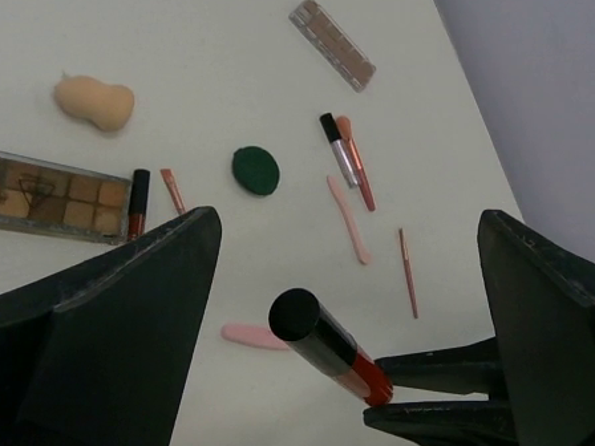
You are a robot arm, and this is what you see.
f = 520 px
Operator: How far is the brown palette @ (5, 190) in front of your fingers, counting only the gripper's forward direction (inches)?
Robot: Looks like 4.9 inches.
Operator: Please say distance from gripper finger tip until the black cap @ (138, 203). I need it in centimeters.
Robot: I estimate 31.5 centimeters.
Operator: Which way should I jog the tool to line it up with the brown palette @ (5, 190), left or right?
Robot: Should be left.
